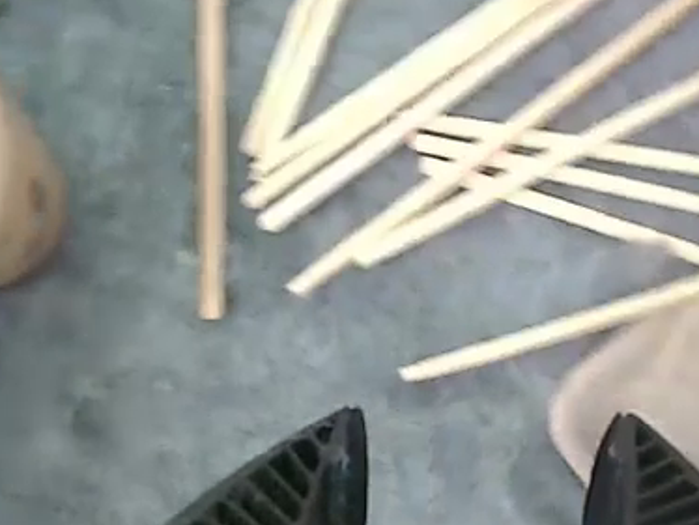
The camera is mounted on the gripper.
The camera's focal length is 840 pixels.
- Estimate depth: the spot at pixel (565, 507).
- Roughly 0.250 m from the viewpoint.
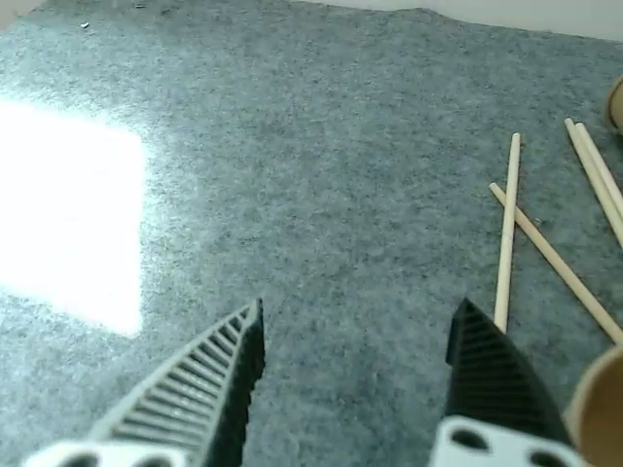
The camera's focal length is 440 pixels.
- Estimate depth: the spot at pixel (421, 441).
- Roughly 0.174 m from the viewpoint.
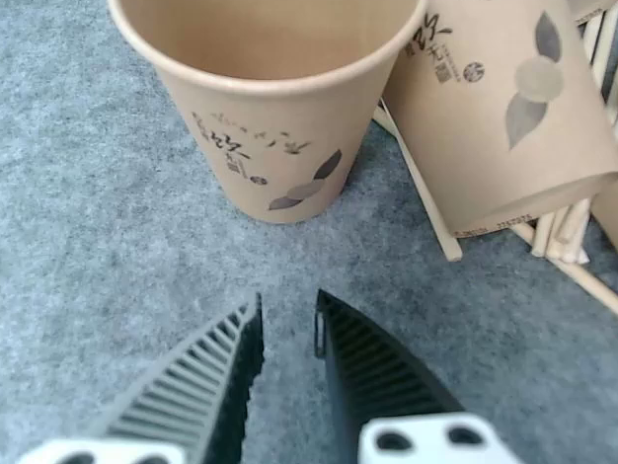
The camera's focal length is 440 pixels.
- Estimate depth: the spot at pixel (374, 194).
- Roughly 0.167 m from the viewpoint.
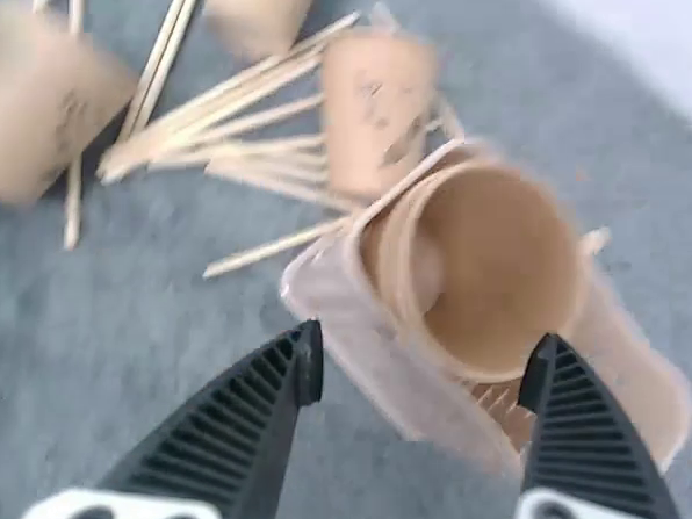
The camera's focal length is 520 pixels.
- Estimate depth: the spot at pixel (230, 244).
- Roughly 0.321 m from the viewpoint.
